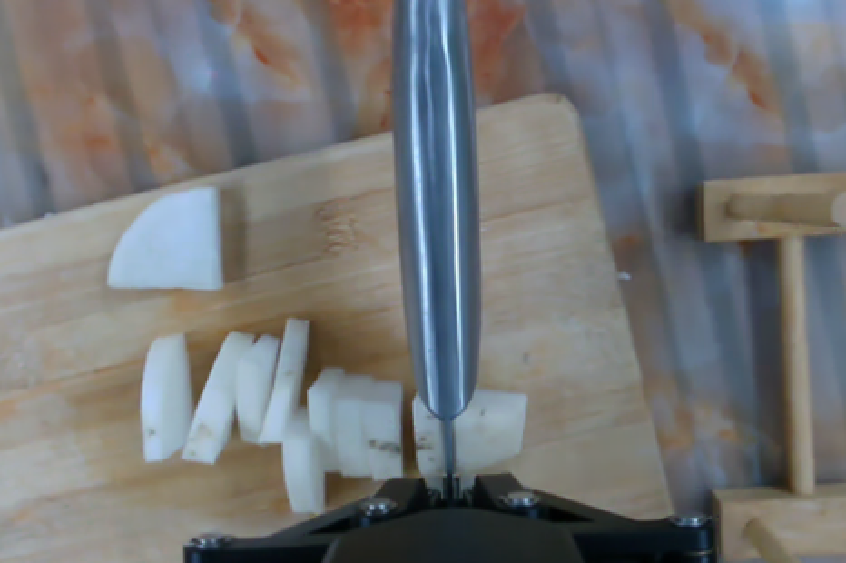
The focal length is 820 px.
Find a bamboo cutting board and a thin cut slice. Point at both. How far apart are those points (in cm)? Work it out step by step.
Bamboo cutting board: pixel (20, 502), depth ~ 30.4 cm
Thin cut slice: pixel (166, 387), depth ~ 27.3 cm
Difference across the image ~ 7.9 cm
Depth difference = 30.4 - 27.3 = 3.1 cm
Straight-line distance = sqrt(difference across the image**2 + depth difference**2) = sqrt(7.9**2 + 3.1**2) = 8.5 cm
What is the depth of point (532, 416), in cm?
29.2
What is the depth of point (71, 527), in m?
0.304
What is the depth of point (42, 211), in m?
0.314
